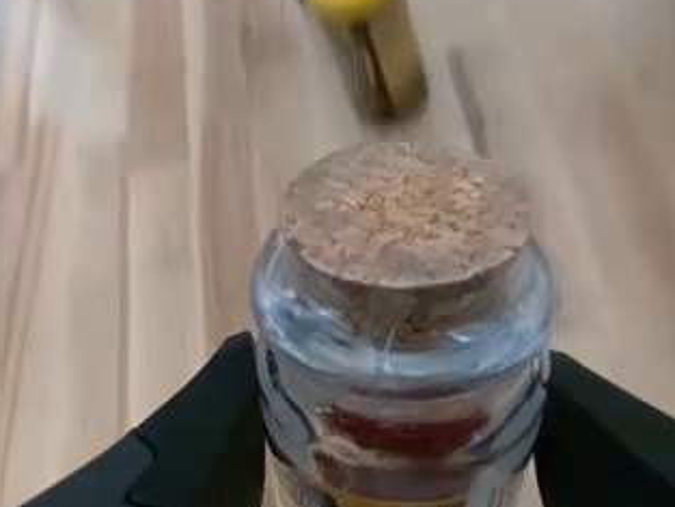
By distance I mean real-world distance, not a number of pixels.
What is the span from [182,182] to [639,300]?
284 mm

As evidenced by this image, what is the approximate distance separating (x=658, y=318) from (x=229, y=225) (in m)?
0.246

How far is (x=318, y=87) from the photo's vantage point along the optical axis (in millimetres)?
461

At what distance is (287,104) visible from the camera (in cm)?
46.2

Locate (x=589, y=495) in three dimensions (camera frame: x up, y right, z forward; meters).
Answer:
(-0.029, 0.030, 0.083)

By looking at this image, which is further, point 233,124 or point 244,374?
point 233,124

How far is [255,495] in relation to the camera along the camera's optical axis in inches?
3.54

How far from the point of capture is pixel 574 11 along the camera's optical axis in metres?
0.431

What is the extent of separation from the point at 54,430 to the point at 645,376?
31.9 centimetres

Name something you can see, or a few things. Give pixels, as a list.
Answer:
- small cork-stoppered glass jar [397, 372]

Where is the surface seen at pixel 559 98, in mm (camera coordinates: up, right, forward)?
(90, 129, 406)

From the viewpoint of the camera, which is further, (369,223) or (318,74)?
(318,74)

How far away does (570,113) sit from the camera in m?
0.400

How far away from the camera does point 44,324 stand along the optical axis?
437mm

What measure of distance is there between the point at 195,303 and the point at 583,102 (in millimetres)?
252

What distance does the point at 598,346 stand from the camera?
337mm

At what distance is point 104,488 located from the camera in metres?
0.063

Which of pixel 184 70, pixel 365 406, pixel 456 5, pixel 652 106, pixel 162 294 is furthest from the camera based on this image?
pixel 184 70
